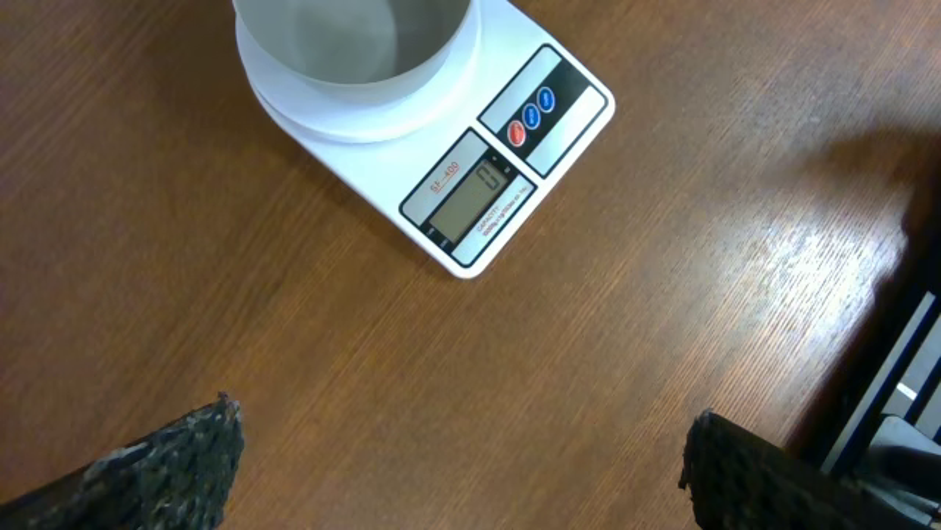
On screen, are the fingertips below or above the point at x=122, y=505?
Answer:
above
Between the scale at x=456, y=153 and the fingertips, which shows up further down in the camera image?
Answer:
the fingertips
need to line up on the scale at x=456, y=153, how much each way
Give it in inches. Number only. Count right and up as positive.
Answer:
[-0.3, 0.2]
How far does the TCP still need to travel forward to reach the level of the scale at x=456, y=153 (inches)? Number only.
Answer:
8.6
